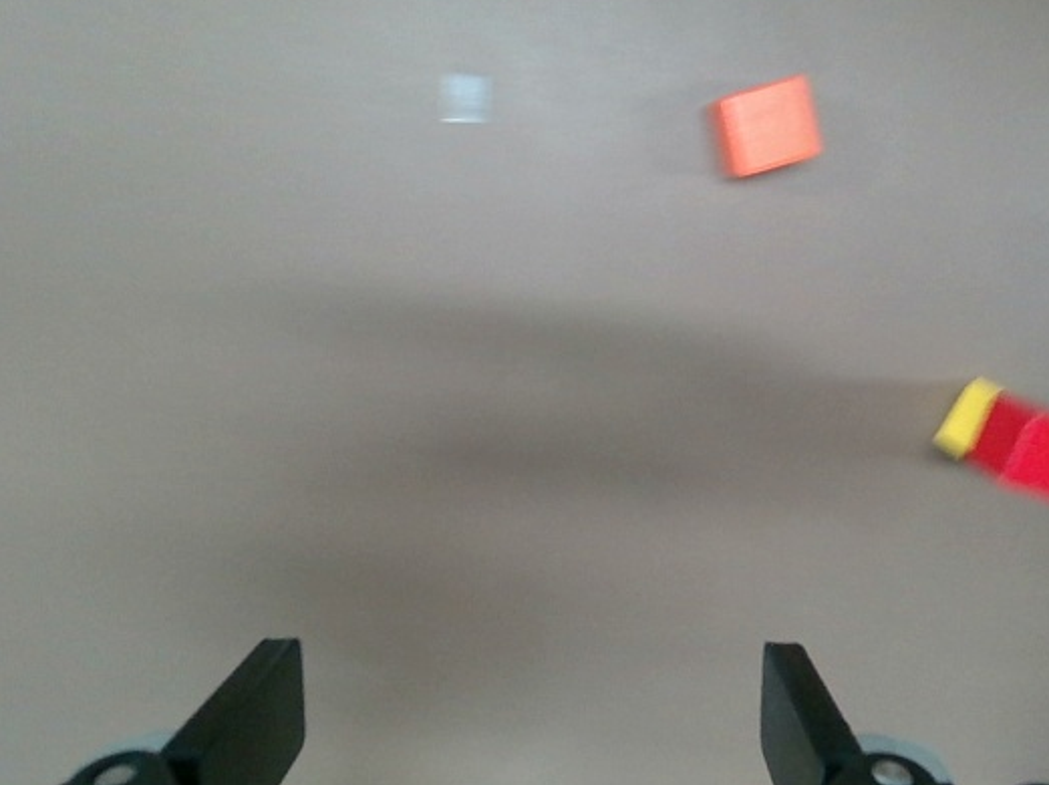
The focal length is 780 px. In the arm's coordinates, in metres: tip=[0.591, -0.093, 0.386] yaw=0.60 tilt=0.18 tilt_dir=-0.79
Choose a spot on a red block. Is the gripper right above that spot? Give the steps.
Red block: pixel (1041, 451)
Spot straight below the gripper: (550, 308)
Offset right in the picture ~ 0.309 m
Offset up in the picture ~ -0.082 m
Picture right, in the arm's axes = (cos(yaw), sin(yaw)) = (cos(0.60), sin(0.60)) = (0.825, 0.565)
Picture up, in the arm's axes = (-sin(yaw), cos(yaw)) = (-0.565, 0.825)
Move = offset right * picture right + offset up * picture up = 0.309 * (0.825, 0.565) + (-0.082) * (-0.565, 0.825) = (0.301, 0.107) m
New position = tip + move = (0.591, -0.093) + (0.301, 0.107) = (0.892, 0.014) m
Distance to move = sqrt(0.301**2 + 0.107**2) = 0.319 m
Lined up (within 0.02 m)? 0.319 >= 0.02, so no
